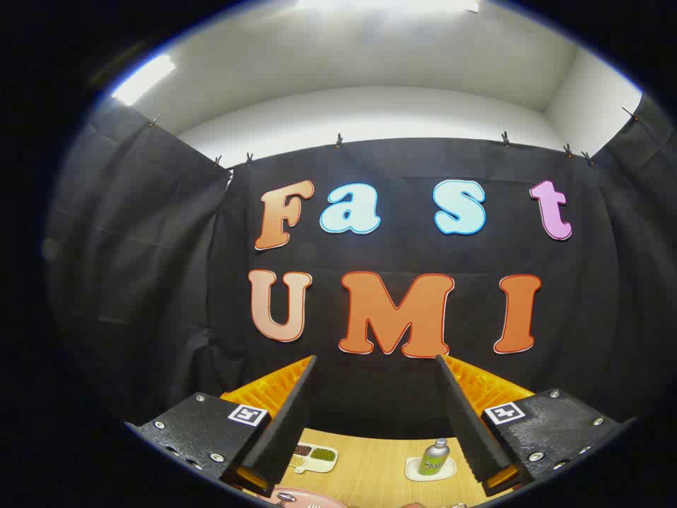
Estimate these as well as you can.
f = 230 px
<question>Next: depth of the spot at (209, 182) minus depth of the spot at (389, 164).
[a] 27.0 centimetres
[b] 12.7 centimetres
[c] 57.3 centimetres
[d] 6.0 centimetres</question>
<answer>a</answer>
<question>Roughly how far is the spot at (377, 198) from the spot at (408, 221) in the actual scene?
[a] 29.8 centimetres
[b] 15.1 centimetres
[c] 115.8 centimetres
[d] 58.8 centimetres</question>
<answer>b</answer>
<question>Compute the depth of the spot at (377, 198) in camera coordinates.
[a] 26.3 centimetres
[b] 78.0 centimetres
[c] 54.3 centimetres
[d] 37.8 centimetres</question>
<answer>b</answer>
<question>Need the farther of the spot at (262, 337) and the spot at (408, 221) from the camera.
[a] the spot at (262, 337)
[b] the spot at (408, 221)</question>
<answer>a</answer>
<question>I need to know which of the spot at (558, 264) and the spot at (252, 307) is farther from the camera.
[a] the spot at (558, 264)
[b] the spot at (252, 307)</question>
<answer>b</answer>
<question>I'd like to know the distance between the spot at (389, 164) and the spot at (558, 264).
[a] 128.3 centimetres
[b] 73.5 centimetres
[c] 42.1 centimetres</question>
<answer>b</answer>
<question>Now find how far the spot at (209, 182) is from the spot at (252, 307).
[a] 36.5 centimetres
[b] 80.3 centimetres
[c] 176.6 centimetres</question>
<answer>b</answer>
